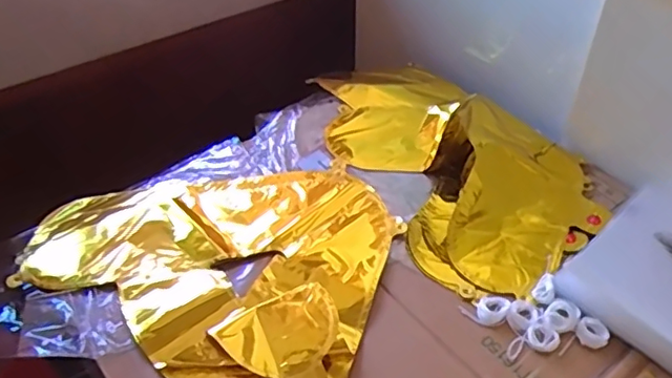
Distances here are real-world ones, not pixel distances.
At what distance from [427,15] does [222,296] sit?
799 millimetres

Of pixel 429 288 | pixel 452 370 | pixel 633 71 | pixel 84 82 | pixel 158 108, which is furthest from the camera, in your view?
pixel 158 108

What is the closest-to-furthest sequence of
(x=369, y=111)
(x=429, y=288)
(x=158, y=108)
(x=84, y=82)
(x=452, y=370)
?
1. (x=452, y=370)
2. (x=429, y=288)
3. (x=369, y=111)
4. (x=84, y=82)
5. (x=158, y=108)

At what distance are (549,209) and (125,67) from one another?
0.739 meters

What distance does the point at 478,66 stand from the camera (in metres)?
1.219

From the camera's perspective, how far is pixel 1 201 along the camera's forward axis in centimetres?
103.1

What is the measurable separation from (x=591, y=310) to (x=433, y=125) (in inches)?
12.29

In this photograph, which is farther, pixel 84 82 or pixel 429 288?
pixel 84 82

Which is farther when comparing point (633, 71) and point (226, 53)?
point (226, 53)

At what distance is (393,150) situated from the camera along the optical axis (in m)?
0.750

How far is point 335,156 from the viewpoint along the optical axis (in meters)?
0.743

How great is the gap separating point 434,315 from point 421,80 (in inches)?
16.21

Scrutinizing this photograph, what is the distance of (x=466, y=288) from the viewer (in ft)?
1.949

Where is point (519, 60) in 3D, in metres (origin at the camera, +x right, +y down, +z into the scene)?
(0.368, -0.258, 1.209)

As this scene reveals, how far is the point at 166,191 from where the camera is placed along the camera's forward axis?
704 mm

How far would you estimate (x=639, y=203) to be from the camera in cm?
64.6

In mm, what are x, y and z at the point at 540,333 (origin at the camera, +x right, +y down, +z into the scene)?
(185, 131, 546)

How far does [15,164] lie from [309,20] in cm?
57.8

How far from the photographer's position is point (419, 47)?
1.207m

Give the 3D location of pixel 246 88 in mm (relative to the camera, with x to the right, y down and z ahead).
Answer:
(-177, -197, 1185)

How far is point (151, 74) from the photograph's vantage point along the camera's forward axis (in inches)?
42.18

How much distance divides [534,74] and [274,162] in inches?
27.33
